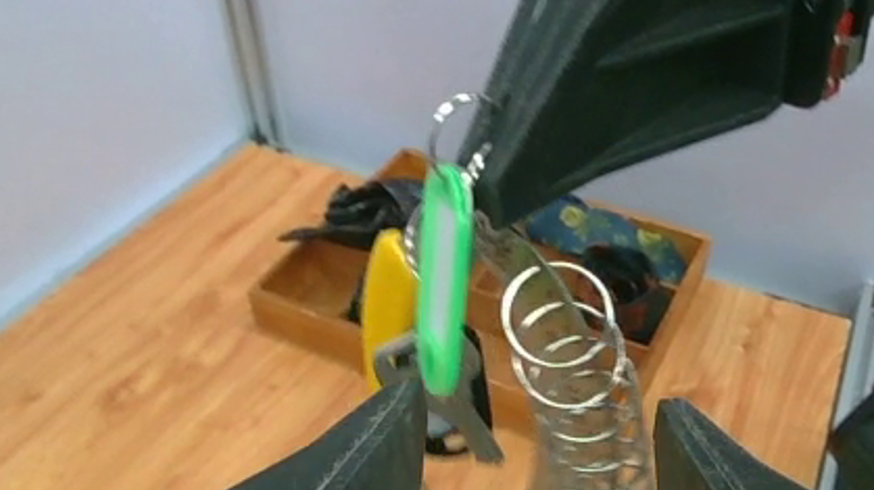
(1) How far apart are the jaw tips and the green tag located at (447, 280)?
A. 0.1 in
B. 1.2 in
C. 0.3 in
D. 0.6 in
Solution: B
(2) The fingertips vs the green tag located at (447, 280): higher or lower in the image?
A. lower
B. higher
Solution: A
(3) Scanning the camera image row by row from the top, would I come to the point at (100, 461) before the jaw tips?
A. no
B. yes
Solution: A
